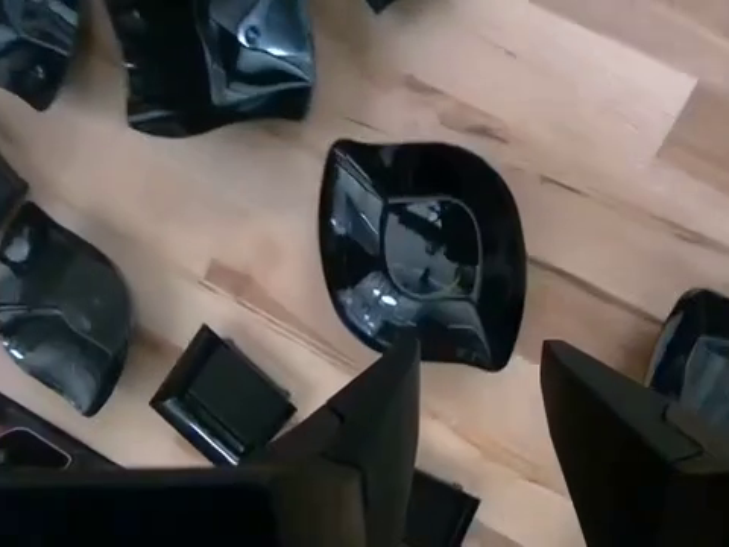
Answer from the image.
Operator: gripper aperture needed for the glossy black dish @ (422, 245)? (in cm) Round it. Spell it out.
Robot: Nine centimetres
